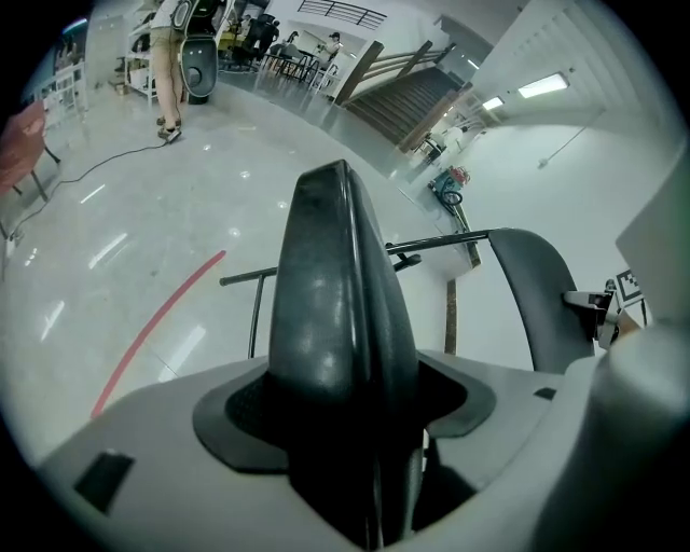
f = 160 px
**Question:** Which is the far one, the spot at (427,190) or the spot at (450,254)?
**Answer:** spot at (427,190)

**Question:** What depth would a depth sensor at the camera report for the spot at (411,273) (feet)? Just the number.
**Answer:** 4.0

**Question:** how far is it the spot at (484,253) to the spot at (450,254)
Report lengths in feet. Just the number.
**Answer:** 1.2

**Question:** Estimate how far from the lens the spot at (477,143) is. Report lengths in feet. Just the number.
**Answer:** 9.5

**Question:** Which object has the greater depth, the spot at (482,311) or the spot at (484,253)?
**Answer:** spot at (484,253)

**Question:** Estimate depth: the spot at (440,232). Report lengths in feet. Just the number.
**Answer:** 4.0

